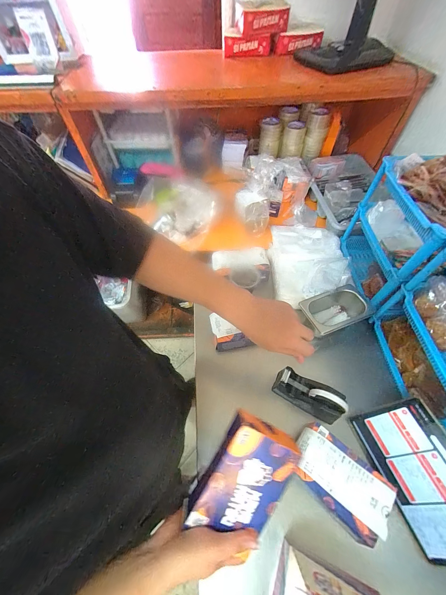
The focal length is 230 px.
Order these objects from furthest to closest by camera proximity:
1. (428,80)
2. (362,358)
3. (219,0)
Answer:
1. (219,0)
2. (428,80)
3. (362,358)

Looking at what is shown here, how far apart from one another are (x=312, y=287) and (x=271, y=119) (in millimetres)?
863

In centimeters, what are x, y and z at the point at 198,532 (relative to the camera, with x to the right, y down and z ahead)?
(-3.5, 33.9, 32.8)

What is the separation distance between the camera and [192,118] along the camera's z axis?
107.2 cm

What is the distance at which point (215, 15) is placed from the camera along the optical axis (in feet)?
3.232

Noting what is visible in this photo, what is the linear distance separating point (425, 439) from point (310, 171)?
99.8 cm

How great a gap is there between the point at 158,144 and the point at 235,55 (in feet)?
1.446

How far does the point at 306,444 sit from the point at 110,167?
4.107 ft

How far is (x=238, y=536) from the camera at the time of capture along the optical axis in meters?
0.330

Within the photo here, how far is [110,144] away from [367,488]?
4.656 ft

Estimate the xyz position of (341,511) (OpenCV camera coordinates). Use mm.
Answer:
(222, 402, 428)

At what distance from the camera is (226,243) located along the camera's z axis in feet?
3.272

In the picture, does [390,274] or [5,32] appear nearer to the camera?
[390,274]

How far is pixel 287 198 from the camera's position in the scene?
3.406 ft

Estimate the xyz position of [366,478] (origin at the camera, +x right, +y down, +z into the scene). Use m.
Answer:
(0.284, 0.358, 0.450)

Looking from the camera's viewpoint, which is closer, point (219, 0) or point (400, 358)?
point (400, 358)

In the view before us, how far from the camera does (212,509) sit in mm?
335

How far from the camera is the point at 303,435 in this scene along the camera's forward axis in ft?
1.620

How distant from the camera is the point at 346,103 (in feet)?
3.006

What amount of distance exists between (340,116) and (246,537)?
1.423 metres

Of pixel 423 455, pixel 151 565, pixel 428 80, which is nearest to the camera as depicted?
pixel 151 565

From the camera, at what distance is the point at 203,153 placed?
115.7 centimetres
